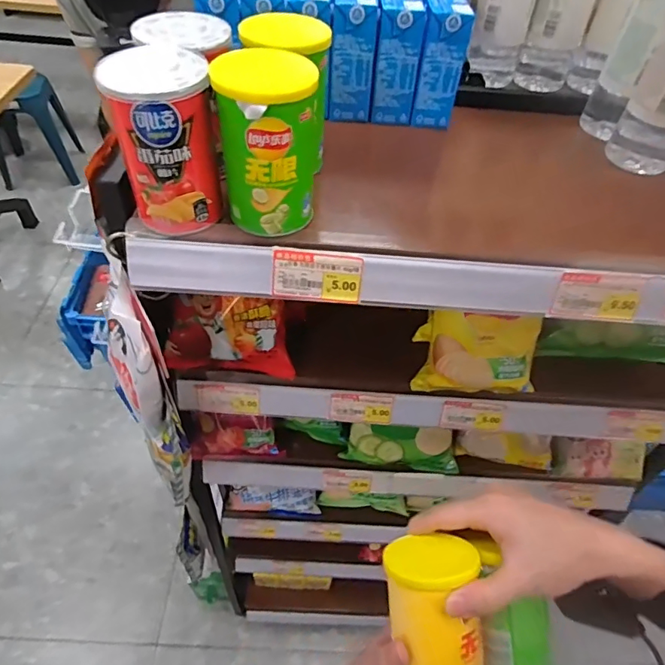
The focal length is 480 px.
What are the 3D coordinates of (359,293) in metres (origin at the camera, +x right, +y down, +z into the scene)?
(0.021, -0.031, 0.379)

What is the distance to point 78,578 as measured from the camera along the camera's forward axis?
1.438 metres

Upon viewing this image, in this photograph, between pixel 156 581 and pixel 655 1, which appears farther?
pixel 156 581

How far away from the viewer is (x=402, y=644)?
1.103 feet

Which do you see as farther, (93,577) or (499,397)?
(93,577)

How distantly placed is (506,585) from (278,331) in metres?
0.306

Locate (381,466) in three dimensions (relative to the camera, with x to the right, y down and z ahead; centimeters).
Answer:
(6.8, 18.6, 66.6)

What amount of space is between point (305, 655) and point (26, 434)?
3.729 feet

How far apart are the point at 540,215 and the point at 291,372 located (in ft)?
1.622

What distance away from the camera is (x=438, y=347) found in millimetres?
503

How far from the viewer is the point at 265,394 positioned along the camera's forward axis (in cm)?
52.6

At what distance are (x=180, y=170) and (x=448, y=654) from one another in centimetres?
38.1

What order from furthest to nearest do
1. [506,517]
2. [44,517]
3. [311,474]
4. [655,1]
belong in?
1. [44,517]
2. [311,474]
3. [655,1]
4. [506,517]

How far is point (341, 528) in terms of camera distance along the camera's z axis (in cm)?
85.4

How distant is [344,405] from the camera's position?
52.9 cm

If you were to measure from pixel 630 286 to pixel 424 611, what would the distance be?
0.290 m

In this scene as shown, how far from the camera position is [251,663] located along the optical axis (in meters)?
1.312

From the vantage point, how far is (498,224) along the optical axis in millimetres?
785

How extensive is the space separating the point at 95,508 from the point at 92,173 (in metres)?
1.460

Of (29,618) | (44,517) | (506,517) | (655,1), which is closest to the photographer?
(506,517)

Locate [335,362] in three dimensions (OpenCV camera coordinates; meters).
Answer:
(0.004, 0.037, 0.591)

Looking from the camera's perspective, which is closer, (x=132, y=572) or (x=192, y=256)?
(x=192, y=256)

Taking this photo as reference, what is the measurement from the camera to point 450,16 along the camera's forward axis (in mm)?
437
